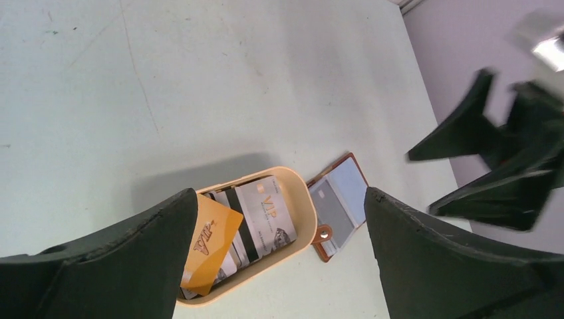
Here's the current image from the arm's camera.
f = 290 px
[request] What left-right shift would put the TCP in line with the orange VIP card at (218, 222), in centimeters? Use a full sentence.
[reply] The off-center distance of the orange VIP card at (218, 222) from the gripper centerline is 6.5cm to the left.
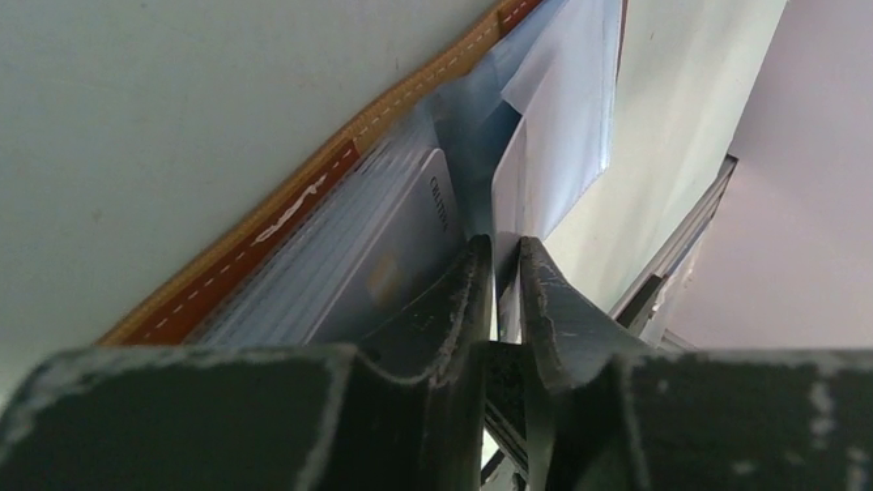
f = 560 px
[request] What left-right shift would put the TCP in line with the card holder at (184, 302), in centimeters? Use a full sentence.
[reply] The off-center distance of the card holder at (184, 302) from the gripper centerline is 4.9cm to the left.
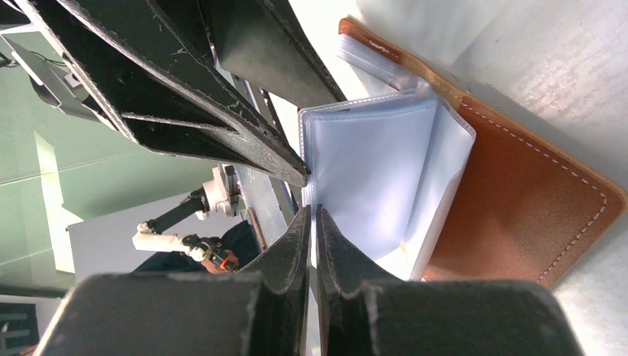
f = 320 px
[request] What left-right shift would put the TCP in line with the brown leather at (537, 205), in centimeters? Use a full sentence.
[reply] The off-center distance of the brown leather at (537, 205) from the gripper centerline is 7.3cm to the right.
